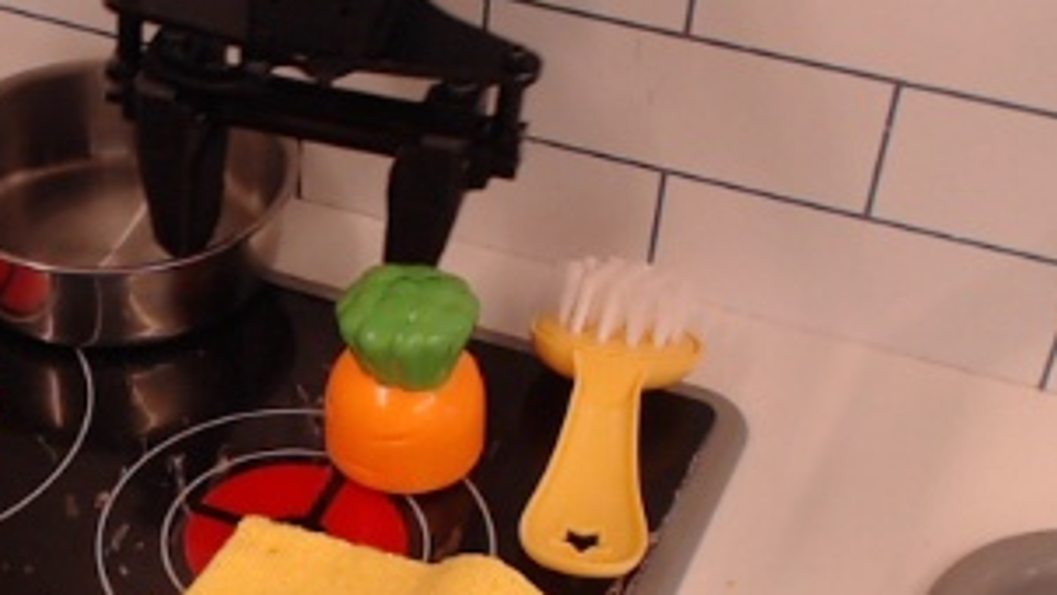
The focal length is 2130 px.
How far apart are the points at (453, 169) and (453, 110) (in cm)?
1.4
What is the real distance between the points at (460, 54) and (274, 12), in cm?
4.3
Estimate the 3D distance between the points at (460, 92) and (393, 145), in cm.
2.0
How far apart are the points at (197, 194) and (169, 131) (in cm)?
2.4
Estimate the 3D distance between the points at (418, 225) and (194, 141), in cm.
5.7
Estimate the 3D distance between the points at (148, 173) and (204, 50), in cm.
3.2
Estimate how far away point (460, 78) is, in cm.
47.8
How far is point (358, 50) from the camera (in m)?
0.48
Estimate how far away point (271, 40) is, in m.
0.48
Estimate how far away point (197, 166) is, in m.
0.52
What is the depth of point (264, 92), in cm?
50.0
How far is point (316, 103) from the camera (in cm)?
49.8
